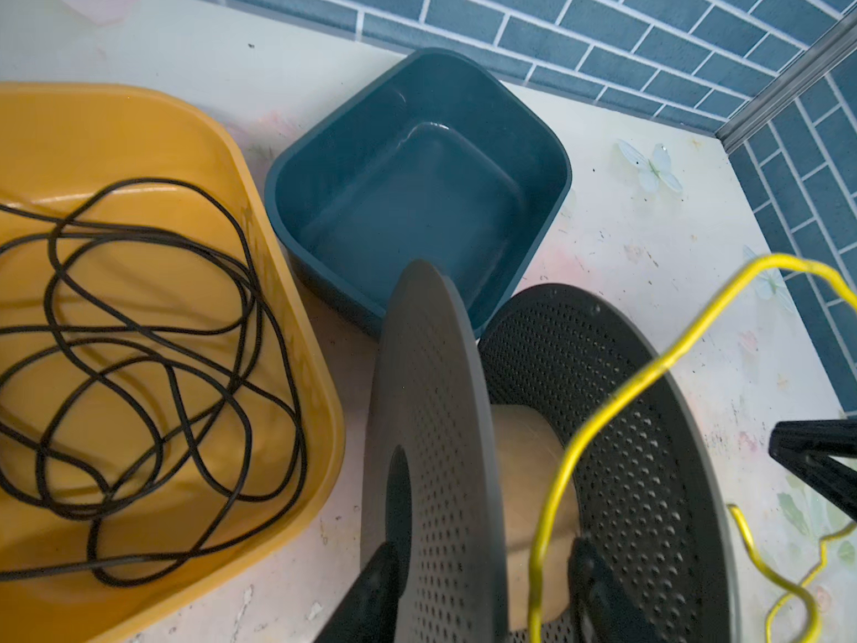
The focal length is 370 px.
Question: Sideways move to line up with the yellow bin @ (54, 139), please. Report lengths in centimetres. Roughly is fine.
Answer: 23 centimetres left

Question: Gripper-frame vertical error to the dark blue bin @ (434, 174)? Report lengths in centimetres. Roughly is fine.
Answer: 6 centimetres up

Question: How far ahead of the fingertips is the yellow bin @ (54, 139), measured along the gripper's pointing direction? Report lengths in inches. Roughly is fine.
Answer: approx. 7 inches

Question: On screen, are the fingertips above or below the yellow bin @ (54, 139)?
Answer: below

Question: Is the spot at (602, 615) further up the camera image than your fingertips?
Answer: no

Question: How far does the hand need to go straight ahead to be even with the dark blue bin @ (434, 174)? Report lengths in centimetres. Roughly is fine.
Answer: approx. 32 centimetres

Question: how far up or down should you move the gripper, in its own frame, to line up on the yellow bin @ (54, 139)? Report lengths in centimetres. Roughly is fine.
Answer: 9 centimetres up

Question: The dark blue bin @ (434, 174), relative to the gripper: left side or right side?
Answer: left

